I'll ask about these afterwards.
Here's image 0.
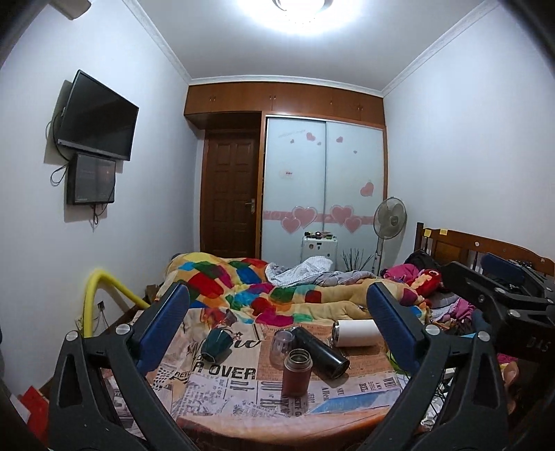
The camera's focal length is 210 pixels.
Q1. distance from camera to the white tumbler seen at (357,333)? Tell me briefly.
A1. It's about 0.52 metres away.

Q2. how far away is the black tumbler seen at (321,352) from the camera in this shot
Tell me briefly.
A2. It's roughly 0.46 metres from the lens.

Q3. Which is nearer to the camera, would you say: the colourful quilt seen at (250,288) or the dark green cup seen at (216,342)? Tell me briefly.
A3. It looks like the dark green cup is nearer.

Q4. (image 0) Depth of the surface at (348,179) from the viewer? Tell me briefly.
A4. Estimated at 2.41 metres.

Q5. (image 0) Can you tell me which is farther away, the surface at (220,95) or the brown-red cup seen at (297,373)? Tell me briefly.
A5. The surface at (220,95) is deeper.

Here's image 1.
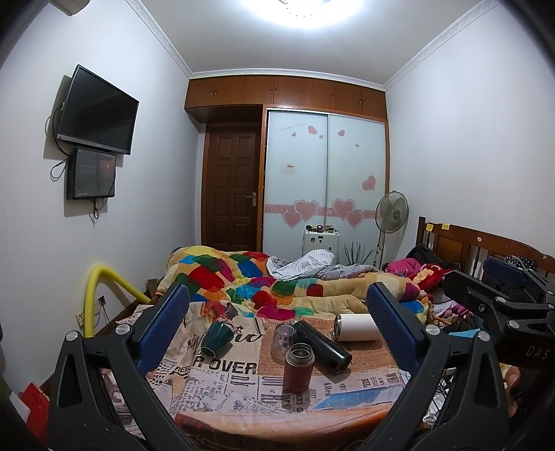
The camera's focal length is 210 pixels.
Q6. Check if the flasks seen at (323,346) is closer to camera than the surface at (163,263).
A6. Yes.

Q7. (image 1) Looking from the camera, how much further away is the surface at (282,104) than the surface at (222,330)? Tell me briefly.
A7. The gap is 1.74 metres.

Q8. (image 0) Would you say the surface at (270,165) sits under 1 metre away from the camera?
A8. No.

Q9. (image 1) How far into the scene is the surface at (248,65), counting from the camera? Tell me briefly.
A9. About 2.05 metres from the camera.

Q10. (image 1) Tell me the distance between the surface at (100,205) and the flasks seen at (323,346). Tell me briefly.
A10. I get 1.51 metres.

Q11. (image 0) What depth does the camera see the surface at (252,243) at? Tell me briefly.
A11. Maybe 3.08 metres.

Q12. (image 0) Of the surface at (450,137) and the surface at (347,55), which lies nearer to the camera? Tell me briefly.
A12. The surface at (450,137) is closer.

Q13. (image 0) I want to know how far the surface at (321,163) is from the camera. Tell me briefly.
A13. The camera is 2.40 metres from the surface at (321,163).

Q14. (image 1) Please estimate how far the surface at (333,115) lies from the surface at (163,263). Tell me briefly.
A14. Roughly 2.59 metres in a straight line.

